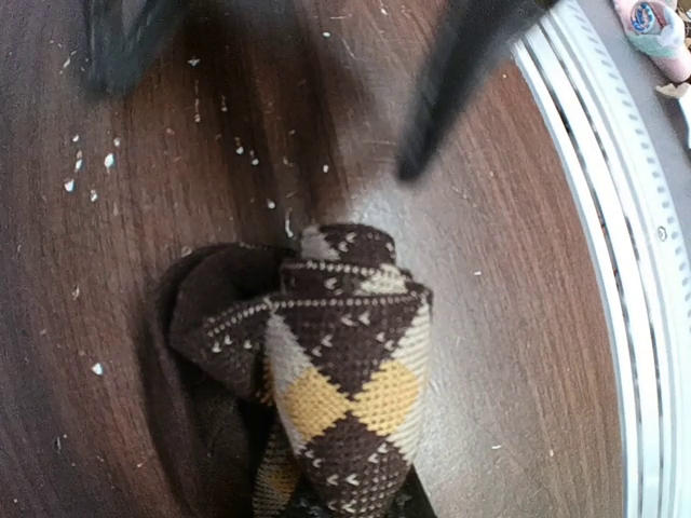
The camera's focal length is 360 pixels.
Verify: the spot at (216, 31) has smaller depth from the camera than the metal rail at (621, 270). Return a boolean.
true
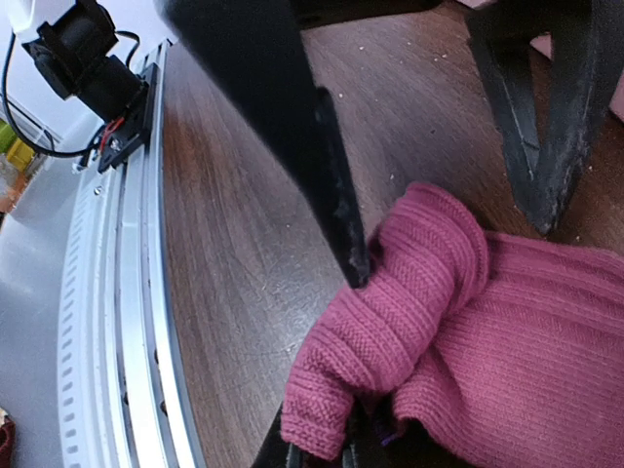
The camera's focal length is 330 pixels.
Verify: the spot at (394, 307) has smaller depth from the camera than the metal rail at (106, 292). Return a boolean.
true
